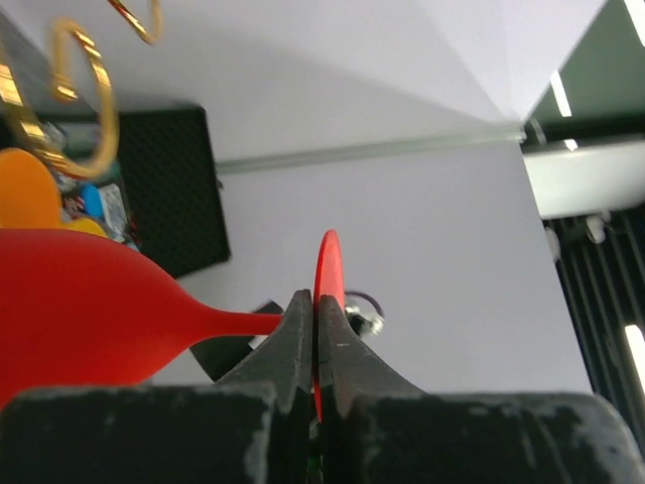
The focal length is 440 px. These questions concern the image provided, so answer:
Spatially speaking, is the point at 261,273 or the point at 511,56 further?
the point at 261,273

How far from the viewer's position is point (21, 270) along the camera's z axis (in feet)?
0.526

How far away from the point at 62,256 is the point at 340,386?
0.142 metres

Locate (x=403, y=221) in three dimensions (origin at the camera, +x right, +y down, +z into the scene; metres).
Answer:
(0.195, -0.050, 1.050)

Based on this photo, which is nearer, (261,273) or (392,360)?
(392,360)

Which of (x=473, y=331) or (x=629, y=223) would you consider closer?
(x=473, y=331)

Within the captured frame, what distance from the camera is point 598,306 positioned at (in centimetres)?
261.9

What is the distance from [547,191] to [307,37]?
1.425m

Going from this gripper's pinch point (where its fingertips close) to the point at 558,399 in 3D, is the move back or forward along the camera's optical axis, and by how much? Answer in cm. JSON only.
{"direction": "back", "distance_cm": 11.6}

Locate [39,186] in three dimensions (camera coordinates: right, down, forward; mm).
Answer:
(-251, -50, 385)

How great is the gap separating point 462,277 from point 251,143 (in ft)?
1.916

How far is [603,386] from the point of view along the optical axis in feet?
8.666

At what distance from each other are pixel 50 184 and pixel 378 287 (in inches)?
28.94

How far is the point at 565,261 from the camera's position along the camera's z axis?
9.424ft

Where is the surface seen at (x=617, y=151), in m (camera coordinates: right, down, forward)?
(1.028, -0.315, 1.503)

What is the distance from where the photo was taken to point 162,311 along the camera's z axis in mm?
168

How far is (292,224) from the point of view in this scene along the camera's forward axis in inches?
41.70

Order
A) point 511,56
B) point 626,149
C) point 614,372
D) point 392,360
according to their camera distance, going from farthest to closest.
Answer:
point 614,372 → point 626,149 → point 392,360 → point 511,56

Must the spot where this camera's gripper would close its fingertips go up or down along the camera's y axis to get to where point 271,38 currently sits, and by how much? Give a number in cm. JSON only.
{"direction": "up", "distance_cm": 36.6}

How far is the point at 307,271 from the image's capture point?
40.17 inches

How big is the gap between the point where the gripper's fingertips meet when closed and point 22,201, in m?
0.359

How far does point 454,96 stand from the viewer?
37.45 inches

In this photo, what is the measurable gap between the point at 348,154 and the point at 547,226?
2.399 meters

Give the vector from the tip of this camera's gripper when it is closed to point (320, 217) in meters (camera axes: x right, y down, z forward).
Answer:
(-0.003, -0.079, 0.912)

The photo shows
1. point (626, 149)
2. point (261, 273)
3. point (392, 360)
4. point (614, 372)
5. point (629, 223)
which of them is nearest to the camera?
point (392, 360)

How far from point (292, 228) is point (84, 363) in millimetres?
903

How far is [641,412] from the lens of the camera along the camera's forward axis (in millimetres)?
2358
